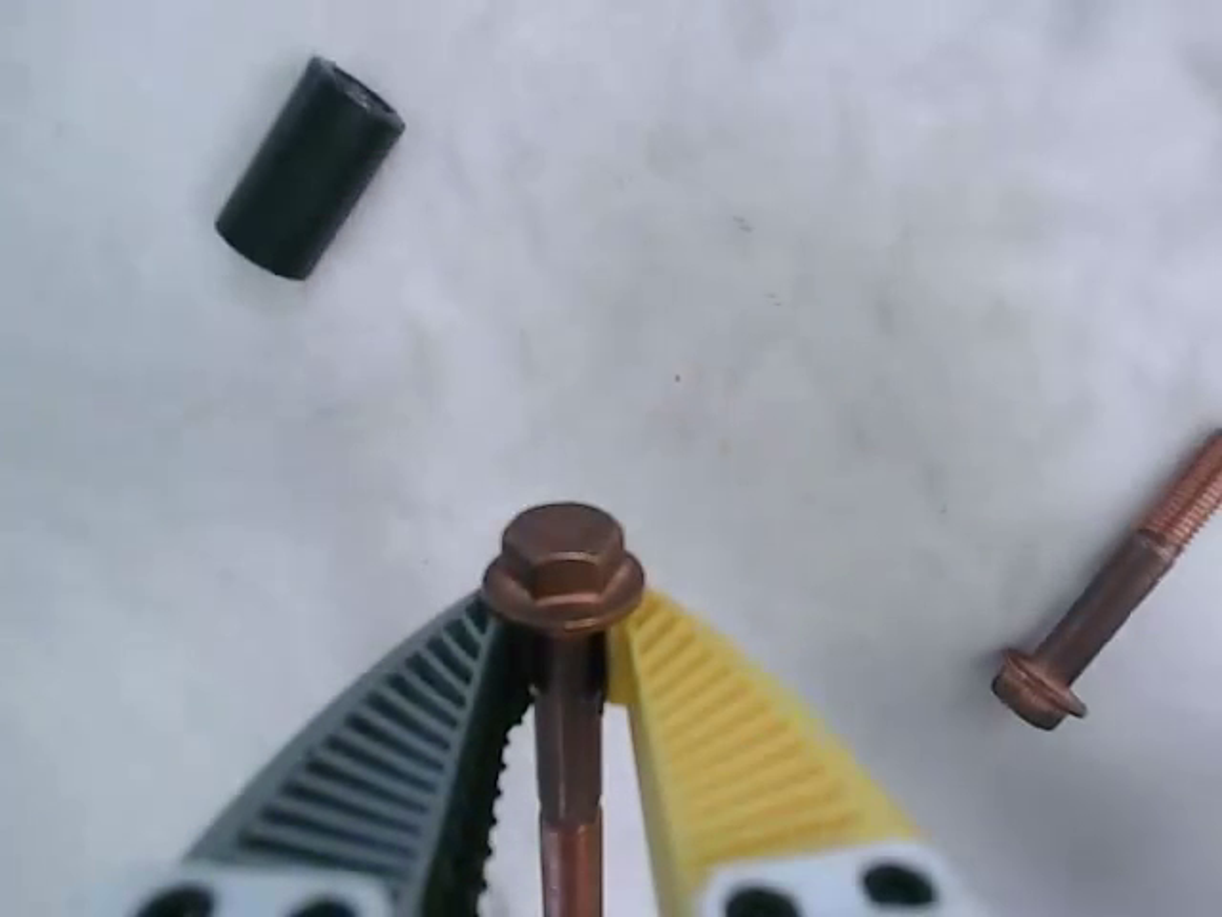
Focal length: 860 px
true distance the spare sleeve located at (310, 167) to the bolt located at (558, 570)	10.2 centimeters
nearer to lens (the bolt / the spare sleeve)	the bolt
the spare sleeve major axis length	4.1 centimeters
